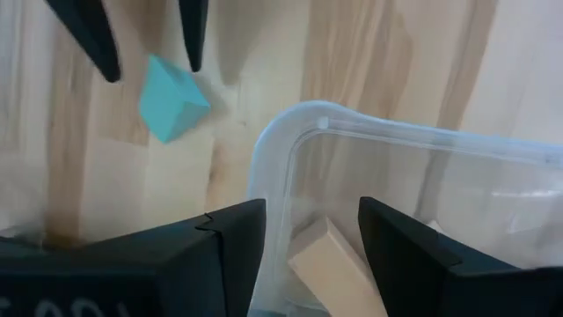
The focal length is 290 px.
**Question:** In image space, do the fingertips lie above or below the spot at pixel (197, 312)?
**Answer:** above

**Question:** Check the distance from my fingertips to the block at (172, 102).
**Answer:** 10.7 centimetres

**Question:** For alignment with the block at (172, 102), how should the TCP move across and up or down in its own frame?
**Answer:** left 7.5 centimetres; up 3.1 centimetres

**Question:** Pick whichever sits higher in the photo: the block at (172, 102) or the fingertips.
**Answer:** the block at (172, 102)

